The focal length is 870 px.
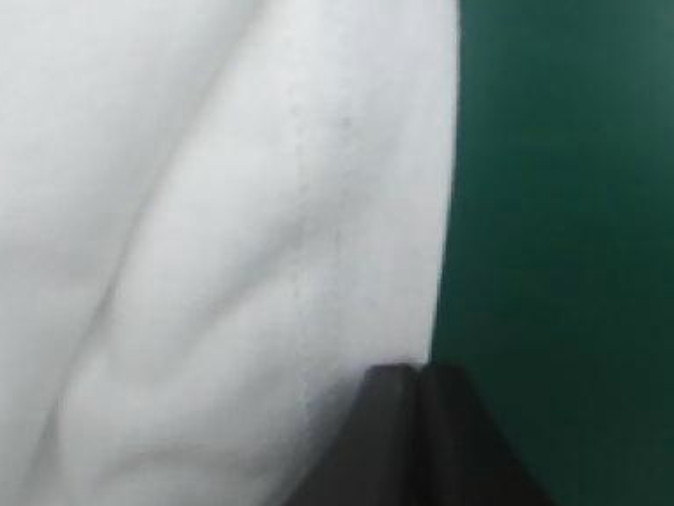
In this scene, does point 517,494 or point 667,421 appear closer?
point 517,494

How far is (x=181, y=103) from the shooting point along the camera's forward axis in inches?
4.39

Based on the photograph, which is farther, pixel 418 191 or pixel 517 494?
pixel 418 191

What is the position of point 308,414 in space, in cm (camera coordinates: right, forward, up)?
(-0.4, 12.2, -2.2)

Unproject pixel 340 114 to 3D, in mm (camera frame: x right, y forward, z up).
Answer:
(0, 106, 17)

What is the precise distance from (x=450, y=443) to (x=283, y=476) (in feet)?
0.123

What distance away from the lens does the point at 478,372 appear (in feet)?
0.394

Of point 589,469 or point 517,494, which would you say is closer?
point 517,494

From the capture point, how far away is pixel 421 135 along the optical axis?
0.353ft

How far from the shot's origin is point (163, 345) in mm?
122

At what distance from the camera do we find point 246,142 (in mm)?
110

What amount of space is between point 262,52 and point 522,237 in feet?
0.131

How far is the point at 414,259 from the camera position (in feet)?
0.375

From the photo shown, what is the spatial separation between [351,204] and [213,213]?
1.8 centimetres

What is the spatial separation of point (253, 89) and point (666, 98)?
5.0cm

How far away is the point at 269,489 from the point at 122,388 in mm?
25

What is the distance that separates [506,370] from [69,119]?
0.066 meters

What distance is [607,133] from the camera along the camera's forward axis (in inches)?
4.05

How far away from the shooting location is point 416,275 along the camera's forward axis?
11.5cm

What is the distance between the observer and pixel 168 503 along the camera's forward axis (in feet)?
0.433

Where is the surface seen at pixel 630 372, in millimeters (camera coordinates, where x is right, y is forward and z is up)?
(39, 115, -16)
